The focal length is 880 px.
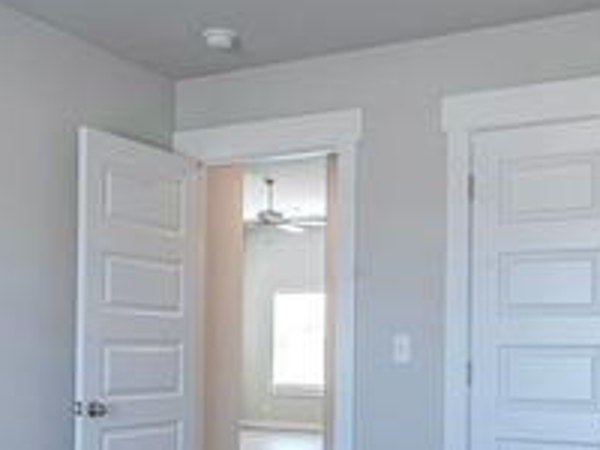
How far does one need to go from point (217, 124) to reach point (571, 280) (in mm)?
1817

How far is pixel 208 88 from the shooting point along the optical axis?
4.34 meters

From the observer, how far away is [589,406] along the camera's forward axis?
330 cm

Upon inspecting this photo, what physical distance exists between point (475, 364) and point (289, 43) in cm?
156

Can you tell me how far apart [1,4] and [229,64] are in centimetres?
107

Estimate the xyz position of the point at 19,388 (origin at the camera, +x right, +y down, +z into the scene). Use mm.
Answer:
(-1104, 647, 3387)

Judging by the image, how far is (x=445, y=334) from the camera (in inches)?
141

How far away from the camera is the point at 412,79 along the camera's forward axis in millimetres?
3822

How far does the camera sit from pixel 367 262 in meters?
3.80

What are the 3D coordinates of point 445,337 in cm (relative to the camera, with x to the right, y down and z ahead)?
(59, 47, 358)

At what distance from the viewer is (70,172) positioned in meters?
3.74

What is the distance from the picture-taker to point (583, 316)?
335cm

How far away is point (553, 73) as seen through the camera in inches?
140

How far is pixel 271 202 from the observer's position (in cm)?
862

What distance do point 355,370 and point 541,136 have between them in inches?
47.5

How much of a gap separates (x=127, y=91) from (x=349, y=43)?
103 cm

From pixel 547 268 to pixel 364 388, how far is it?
0.90 metres

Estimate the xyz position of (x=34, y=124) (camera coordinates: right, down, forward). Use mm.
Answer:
(-1064, -389, 3586)
